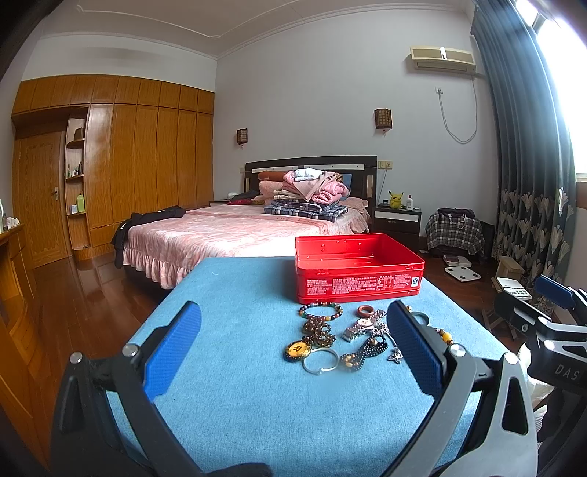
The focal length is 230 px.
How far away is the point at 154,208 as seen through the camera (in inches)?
113.20

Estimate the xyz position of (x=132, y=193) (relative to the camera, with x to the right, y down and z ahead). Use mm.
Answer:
(-2268, -656, 2504)

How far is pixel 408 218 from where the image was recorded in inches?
77.79

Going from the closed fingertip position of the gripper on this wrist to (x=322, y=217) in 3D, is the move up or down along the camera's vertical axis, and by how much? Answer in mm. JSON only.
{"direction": "up", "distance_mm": 199}

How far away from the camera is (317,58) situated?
2.353 meters

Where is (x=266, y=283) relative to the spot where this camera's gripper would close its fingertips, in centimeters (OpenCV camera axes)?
(-5.9, 5.5, 34.3)

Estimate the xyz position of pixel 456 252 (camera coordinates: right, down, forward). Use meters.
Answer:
(1.668, 0.124, 1.886)

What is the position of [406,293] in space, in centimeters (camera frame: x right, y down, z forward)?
(21.4, 10.1, 38.6)

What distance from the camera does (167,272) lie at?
1080mm

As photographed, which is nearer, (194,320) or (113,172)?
(194,320)

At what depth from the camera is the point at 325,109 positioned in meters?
2.519

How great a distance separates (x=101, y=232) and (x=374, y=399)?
328.5cm

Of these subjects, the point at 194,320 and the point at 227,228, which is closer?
the point at 194,320

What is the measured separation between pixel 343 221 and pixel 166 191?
274.2 centimetres

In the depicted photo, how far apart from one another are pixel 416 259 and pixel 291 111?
9.801 feet

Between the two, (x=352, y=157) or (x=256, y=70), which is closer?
(x=352, y=157)

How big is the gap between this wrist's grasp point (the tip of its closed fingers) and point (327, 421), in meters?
0.143

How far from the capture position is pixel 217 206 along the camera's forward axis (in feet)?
8.327

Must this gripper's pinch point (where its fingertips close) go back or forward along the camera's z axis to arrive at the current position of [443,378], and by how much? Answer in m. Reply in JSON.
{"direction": "back", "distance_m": 0.078}

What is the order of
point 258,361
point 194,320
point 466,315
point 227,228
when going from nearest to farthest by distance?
point 194,320
point 258,361
point 466,315
point 227,228

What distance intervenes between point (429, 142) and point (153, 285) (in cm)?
309.5

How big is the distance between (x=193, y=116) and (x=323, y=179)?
2.987 meters

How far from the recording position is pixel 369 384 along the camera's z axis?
0.203 m

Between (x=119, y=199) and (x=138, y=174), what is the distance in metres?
0.452

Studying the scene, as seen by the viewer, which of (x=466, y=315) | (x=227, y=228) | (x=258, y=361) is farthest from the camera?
(x=227, y=228)

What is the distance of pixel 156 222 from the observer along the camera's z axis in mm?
1568

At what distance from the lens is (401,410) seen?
160 mm
